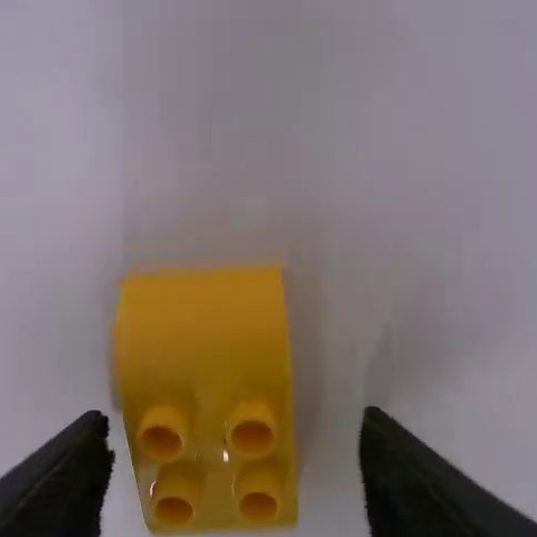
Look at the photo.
- How far apart sideways are the gripper tips and the yellow block seen at (x=206, y=348), and in what direction?
- Left 0.2 inches
